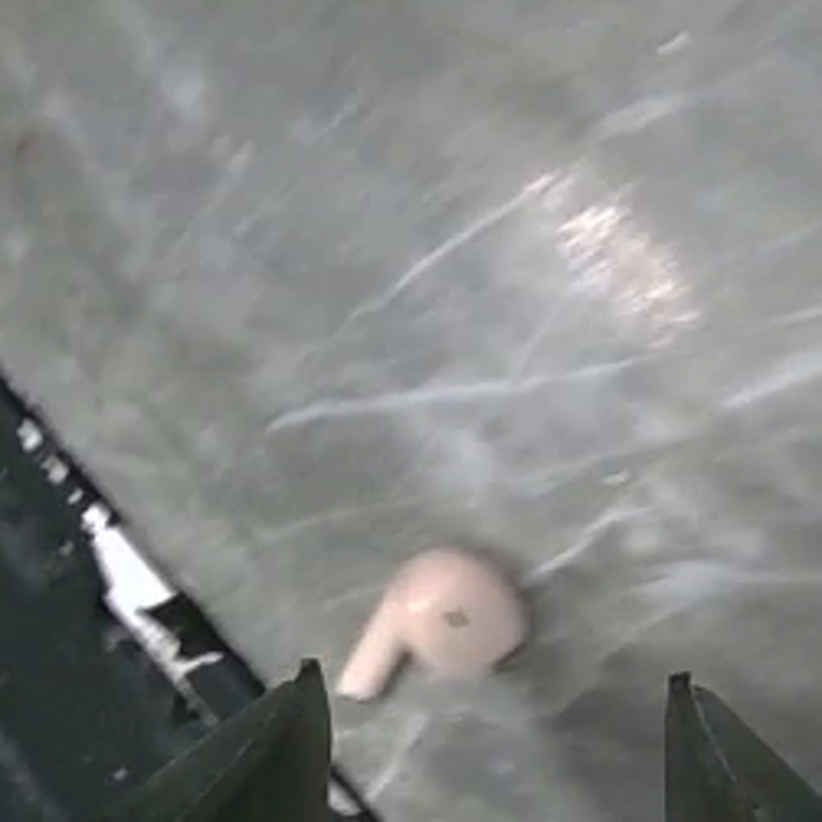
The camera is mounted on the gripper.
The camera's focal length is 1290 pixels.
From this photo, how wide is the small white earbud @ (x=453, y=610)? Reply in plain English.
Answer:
Looks like 16 mm.
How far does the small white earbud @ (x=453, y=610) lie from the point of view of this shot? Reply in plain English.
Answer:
About 172 mm from the camera.
